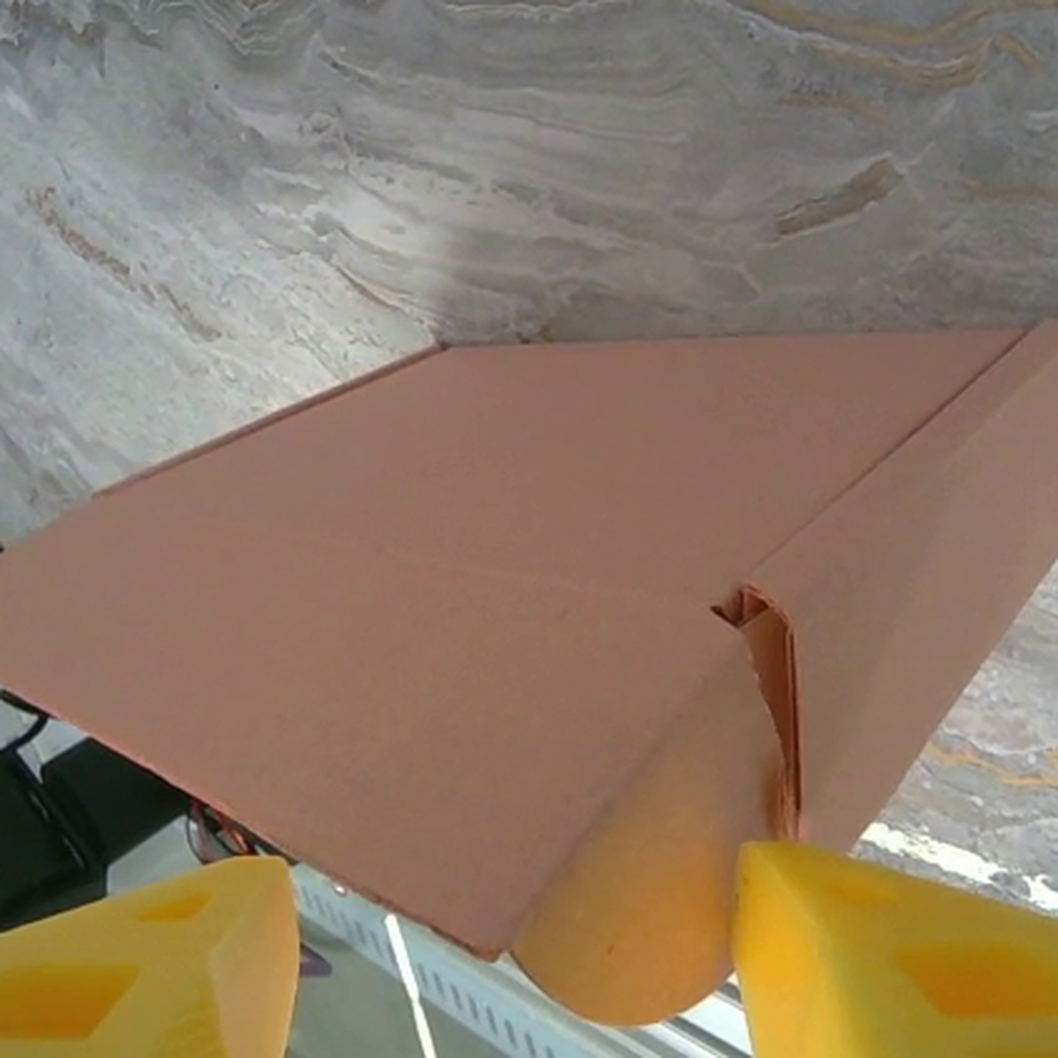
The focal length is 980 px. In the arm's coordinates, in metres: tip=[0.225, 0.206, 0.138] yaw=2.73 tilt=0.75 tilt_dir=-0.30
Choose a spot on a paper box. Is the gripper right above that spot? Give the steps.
Paper box: at (517, 630)
Going straight down, the gripper lands at: (991, 455)
Offset right in the picture: about -0.017 m
Offset up in the picture: about 0.012 m (measured in the arm's xy plane; from this camera angle, the point appears below the landing spot)
Picture right, in the arm's axes = (cos(yaw), sin(yaw)) = (cos(2.73), sin(2.73)) = (-0.916, 0.400)
Picture up, in the arm's axes = (-sin(yaw), cos(yaw)) = (-0.400, -0.916)
Move = offset right * picture right + offset up * picture up = -0.017 * (-0.916, 0.400) + 0.012 * (-0.400, -0.916) = (0.011, -0.018) m
Goal = tip + move = (0.225, 0.206) + (0.011, -0.018) = (0.236, 0.188) m
Distance to move = sqrt(0.011^2 + (-0.018)^2) = 0.021 m
Lined up (within 0.02 m)? 0.021 >= 0.02, so no
